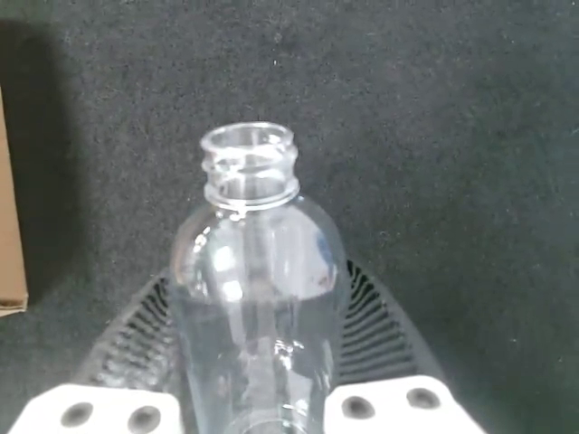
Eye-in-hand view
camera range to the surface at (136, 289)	17.9 cm
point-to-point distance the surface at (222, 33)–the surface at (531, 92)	15.3 cm
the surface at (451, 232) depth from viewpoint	18.2 cm
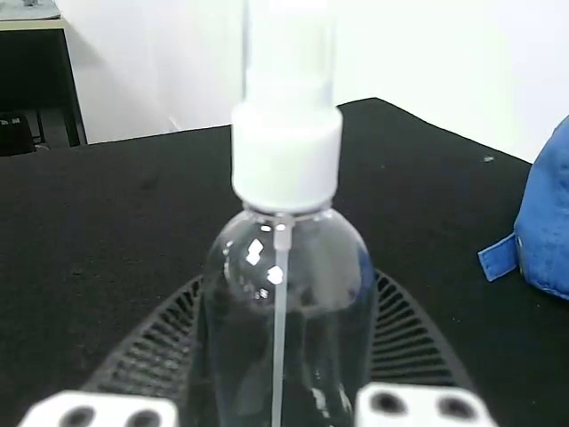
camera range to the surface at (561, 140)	21.0 cm
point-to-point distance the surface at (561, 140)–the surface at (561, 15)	22.3 cm
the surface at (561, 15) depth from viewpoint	35.4 cm
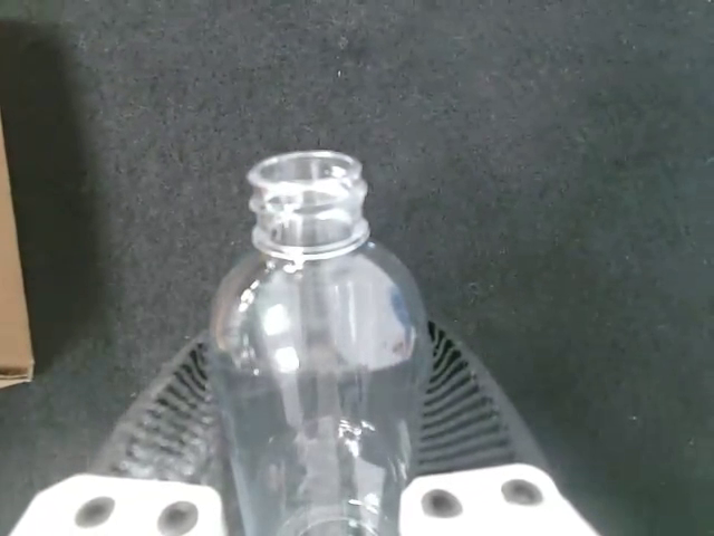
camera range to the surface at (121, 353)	18.0 cm
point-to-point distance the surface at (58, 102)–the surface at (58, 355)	10.1 cm
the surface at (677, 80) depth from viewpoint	19.8 cm
